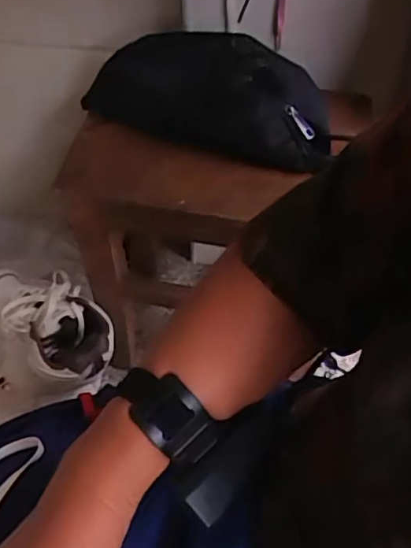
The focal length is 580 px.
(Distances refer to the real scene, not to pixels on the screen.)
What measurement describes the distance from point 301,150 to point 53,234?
0.599 m

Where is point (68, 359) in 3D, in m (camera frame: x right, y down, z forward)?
(-0.172, 0.107, 0.725)

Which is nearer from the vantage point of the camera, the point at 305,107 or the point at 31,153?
the point at 305,107

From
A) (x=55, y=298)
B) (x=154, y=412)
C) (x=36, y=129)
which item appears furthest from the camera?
(x=36, y=129)

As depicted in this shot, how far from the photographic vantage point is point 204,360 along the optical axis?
14.32 inches

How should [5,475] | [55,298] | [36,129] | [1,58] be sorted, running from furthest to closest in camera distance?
[36,129] > [1,58] > [55,298] > [5,475]

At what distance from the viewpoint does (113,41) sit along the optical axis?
0.863 meters

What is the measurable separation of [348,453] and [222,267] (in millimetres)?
143

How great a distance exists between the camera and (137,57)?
0.647 metres

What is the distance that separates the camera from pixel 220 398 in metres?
0.366

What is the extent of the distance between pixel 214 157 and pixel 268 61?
138mm

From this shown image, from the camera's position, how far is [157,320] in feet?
3.229

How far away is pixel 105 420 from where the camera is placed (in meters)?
0.350

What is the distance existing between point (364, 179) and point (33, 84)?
0.769 metres

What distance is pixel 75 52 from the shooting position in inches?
32.48

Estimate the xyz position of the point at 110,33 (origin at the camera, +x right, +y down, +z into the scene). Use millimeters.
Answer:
(-139, -351, 848)

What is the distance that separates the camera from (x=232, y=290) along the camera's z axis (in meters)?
0.361

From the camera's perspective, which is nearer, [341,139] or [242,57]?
[341,139]

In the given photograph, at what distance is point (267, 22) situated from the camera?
0.663 meters

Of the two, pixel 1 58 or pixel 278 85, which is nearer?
pixel 278 85

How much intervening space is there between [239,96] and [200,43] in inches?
3.20

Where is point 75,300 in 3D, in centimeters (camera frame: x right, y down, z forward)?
(-17.0, 3.5, 76.0)

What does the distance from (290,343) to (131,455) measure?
0.377ft
